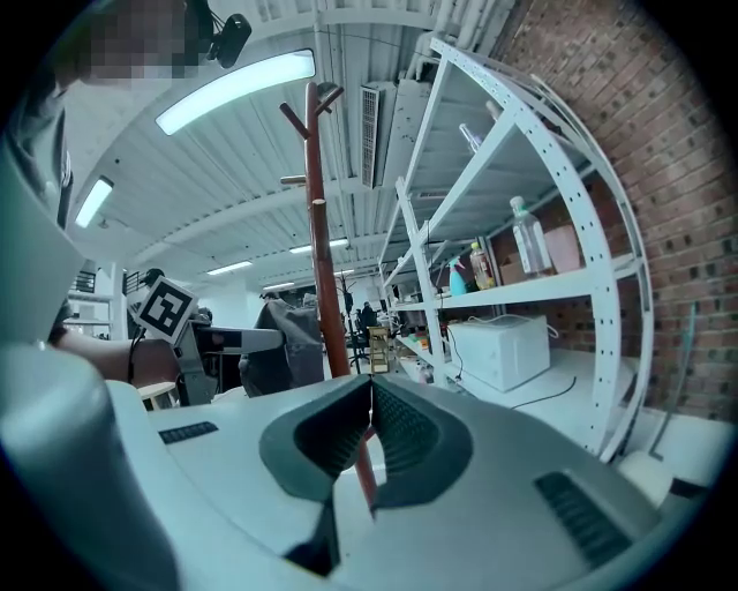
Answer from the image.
[request] Now determine: the surface at (349, 269) or the surface at (461, 345), which is farther from the camera?
1. the surface at (349, 269)
2. the surface at (461, 345)
[reply] 1.
[request] does the surface at (367, 195) sit closer to the lens than the surface at (382, 322) does
1. Yes
2. No
[reply] 1.
[request] which one is more distant the surface at (399, 359) or the surface at (430, 305)
1. the surface at (430, 305)
2. the surface at (399, 359)
[reply] 2.
[request] Where along the depth axis is the surface at (331, 177), counting from the camera?
1. 110 centimeters
2. 58 centimeters
3. 31 centimeters
4. 207 centimeters
[reply] 4.
